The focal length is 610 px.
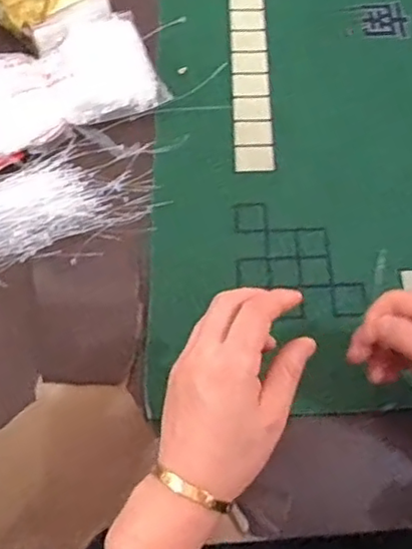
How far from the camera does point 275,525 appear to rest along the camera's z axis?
19.45 inches

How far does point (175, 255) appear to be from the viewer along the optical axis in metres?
0.57

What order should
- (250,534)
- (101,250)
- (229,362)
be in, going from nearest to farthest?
1. (229,362)
2. (250,534)
3. (101,250)

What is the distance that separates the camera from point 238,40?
656 millimetres

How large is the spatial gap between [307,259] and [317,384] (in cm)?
11.3

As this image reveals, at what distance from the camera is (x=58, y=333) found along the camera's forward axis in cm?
52.3

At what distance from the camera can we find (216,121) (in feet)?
2.04

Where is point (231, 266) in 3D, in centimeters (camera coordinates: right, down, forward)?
(2.4, -0.8, 56.5)

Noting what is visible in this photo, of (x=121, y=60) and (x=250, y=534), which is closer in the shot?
(x=250, y=534)

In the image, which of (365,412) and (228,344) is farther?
(365,412)

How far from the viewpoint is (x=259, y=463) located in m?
0.36

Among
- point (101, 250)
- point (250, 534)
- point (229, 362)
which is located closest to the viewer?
point (229, 362)

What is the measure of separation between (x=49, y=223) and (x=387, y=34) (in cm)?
42.4

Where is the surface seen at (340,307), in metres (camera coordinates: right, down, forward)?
(0.121, 0.028, 0.543)

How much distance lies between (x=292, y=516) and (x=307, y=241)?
0.23 metres

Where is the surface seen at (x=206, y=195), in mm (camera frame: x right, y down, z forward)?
(1, -78, 587)

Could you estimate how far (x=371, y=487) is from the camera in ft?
1.65

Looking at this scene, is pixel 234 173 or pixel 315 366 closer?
pixel 315 366

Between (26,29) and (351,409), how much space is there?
0.50m

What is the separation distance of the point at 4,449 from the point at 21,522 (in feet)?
0.18

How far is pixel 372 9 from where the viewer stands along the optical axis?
26.79 inches

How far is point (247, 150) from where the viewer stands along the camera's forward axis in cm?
61.0

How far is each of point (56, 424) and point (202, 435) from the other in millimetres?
204
